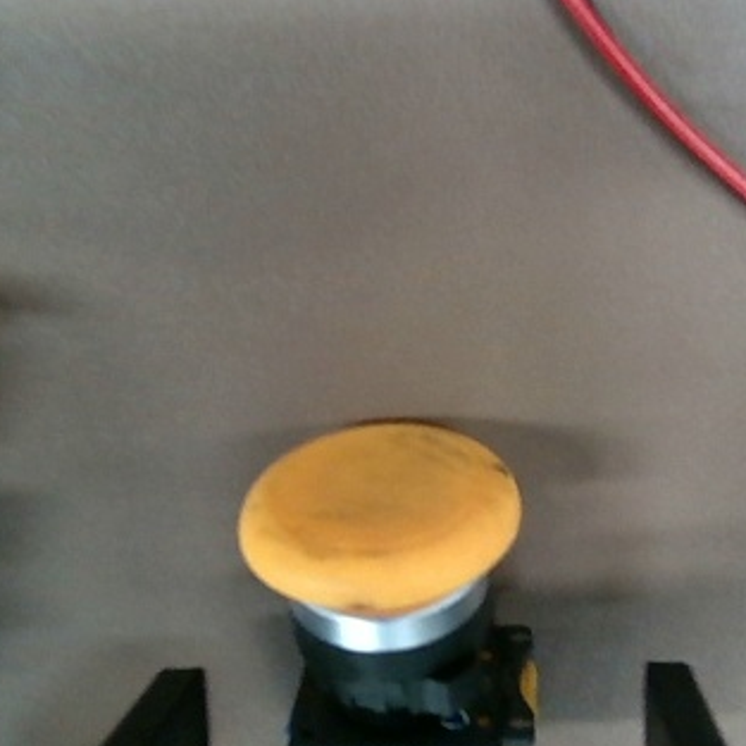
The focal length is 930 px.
[request] What width must the gripper clear to close on the round yellow-orange cap at <380, 518> (cm)? Format: JSON
[reply] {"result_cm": 3.8}
